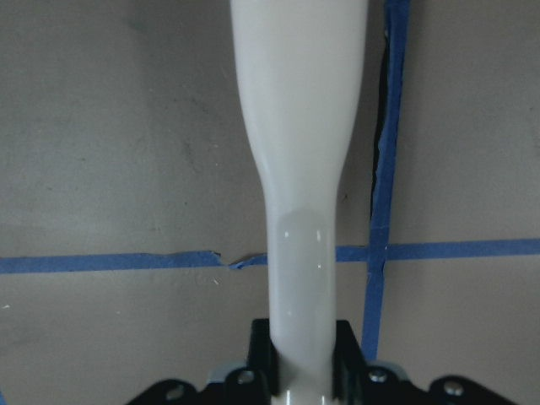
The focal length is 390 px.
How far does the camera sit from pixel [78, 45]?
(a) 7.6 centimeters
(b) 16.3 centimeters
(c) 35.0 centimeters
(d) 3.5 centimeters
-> (b) 16.3 centimeters
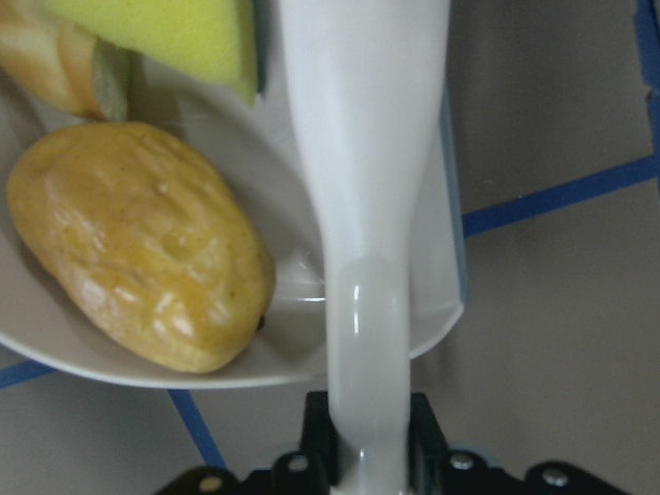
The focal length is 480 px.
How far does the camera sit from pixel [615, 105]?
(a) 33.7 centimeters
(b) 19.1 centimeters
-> (b) 19.1 centimeters
